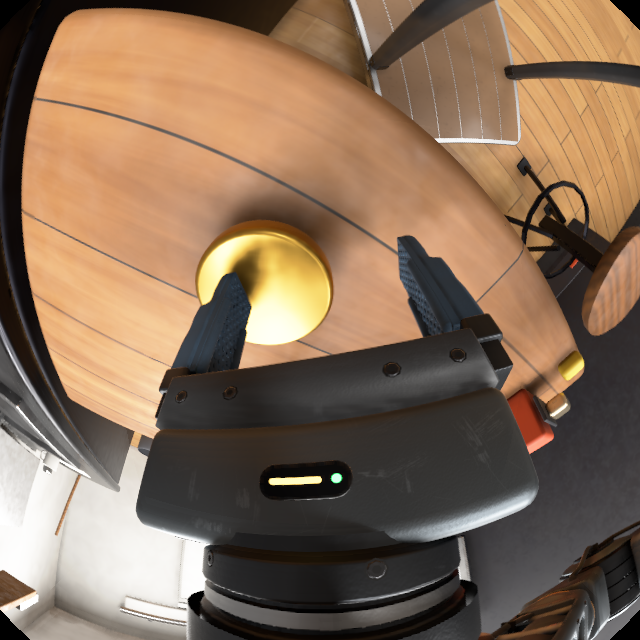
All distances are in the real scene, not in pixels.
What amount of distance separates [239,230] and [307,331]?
8.3cm

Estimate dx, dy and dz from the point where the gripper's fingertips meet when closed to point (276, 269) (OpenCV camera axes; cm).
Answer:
(-2.5, -0.2, -0.2)

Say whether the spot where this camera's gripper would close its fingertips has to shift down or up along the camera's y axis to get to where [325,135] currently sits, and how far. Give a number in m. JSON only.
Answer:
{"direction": "up", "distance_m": 0.086}

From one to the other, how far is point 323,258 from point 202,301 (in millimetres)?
85

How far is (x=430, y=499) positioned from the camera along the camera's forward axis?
0.118ft

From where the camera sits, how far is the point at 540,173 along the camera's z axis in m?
0.785

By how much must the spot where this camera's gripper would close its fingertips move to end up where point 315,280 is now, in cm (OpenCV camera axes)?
(-0.2, 0.4, 0.3)

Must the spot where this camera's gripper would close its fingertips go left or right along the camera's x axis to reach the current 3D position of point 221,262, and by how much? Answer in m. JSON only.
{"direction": "left", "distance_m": 0.058}

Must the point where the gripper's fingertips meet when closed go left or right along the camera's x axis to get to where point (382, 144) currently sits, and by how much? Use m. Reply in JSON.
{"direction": "right", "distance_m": 0.040}

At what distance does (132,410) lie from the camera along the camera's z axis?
355mm

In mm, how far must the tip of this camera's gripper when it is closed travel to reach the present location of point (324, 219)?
46

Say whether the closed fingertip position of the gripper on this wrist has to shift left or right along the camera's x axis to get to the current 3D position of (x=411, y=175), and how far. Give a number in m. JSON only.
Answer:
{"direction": "right", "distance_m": 0.062}

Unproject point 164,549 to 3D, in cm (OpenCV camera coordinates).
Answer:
(-211.0, 311.4, 208.1)

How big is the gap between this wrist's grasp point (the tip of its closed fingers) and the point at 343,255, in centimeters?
4.7

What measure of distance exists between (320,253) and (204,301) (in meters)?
0.083

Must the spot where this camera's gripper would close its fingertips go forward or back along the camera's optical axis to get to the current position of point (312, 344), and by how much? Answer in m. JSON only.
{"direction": "forward", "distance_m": 0.099}

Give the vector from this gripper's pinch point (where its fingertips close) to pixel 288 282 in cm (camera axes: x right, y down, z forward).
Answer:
(-1.8, 0.5, 0.4)

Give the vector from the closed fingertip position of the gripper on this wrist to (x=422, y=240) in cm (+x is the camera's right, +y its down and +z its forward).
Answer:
(7.9, -3.3, 3.0)

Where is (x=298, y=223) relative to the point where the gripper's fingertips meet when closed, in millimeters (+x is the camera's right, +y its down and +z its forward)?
(-14, -39, 21)

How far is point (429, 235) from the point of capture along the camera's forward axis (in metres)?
0.178
